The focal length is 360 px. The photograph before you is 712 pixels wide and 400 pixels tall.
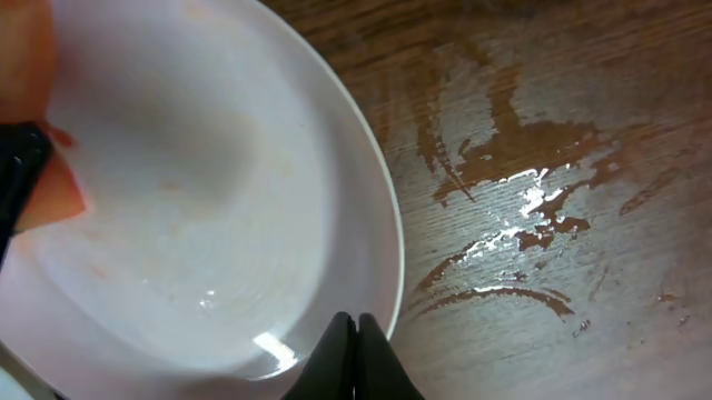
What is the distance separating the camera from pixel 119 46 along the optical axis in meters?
0.14

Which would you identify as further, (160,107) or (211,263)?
(211,263)

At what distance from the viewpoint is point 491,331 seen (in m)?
0.22

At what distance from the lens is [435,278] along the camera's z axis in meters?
0.20

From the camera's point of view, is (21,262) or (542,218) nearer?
(21,262)

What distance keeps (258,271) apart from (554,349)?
0.20 meters

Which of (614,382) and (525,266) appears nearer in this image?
(525,266)

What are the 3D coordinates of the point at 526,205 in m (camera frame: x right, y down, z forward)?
(0.093, 0.003, 0.192)

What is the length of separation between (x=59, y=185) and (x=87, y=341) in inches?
3.24

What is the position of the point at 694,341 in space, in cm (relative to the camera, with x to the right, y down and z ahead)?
(23.3, 9.7, 24.4)

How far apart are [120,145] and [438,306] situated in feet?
0.59

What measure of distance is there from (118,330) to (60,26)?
138 millimetres

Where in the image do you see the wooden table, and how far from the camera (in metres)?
(579, 290), 0.217 metres

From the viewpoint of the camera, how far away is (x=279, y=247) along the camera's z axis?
172 mm

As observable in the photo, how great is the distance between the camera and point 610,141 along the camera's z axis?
184 mm

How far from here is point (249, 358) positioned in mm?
187

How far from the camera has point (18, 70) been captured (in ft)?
0.45

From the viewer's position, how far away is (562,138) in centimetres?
18.0
